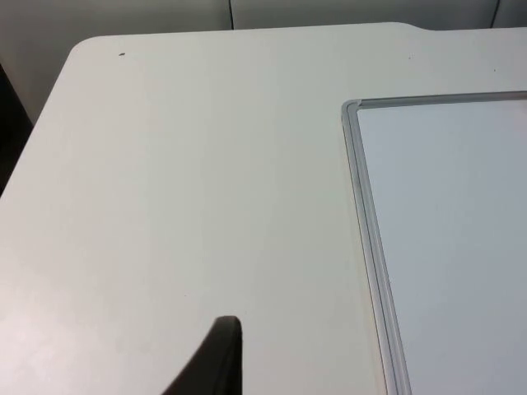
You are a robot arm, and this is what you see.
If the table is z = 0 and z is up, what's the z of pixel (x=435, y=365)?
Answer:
about 0.0 centimeters
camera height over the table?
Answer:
about 38.3 centimeters
